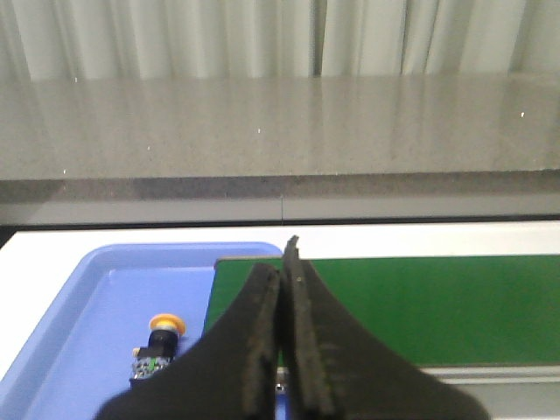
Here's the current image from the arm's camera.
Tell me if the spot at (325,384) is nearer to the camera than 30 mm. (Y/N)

N

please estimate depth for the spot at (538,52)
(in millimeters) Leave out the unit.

1201

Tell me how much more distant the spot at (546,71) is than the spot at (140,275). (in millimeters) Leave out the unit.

571

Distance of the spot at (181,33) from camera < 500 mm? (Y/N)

N

